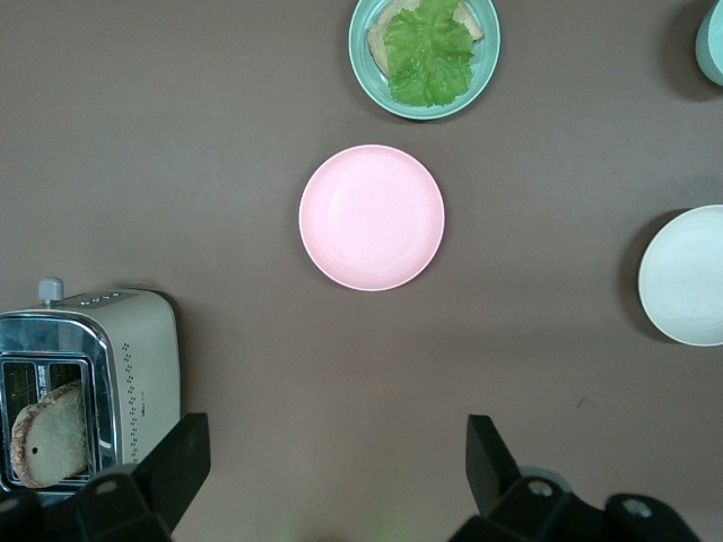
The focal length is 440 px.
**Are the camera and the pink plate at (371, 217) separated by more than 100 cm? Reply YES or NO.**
NO

